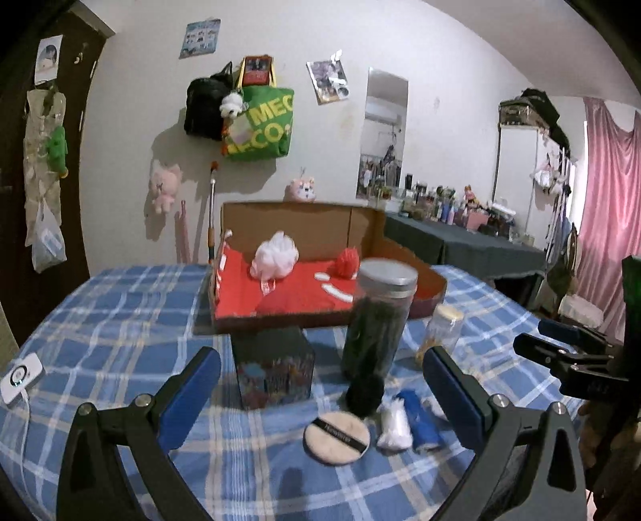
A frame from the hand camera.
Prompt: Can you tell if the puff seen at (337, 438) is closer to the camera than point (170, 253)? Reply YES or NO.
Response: YES

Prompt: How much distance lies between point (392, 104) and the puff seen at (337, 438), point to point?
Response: Close to 164.5 centimetres.

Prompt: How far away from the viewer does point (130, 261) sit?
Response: The camera is 115.2 centimetres from point (130, 261).

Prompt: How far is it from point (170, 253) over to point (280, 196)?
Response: Somewhere around 71.7 centimetres.

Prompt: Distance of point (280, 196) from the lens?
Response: Point (280, 196) sits about 128.5 centimetres away.

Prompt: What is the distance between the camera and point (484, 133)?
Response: Approximately 142.0 centimetres.

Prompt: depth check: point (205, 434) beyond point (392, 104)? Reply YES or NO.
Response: NO

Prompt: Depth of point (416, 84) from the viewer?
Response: I'd say 116.2 centimetres.

